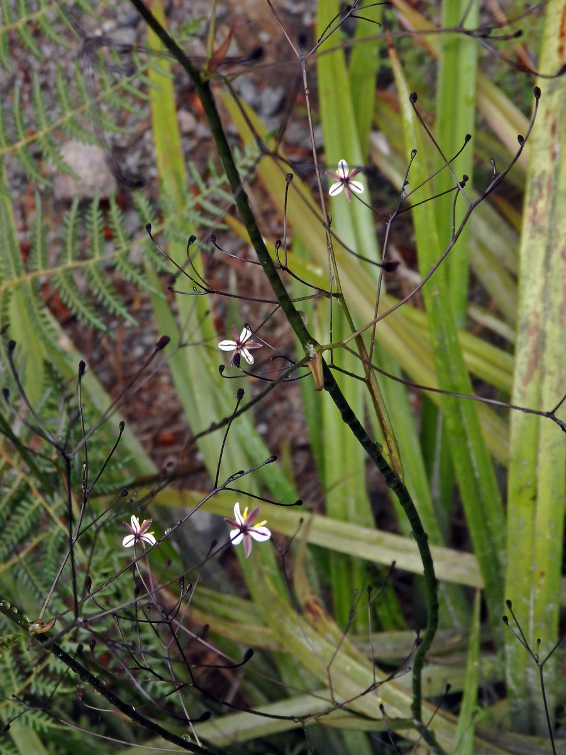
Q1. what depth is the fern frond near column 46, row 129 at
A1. 41.5 cm

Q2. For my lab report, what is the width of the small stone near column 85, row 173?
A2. 3.4 cm

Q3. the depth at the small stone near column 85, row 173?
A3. 53.9 cm

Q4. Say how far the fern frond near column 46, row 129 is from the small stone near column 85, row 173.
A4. 12.4 cm

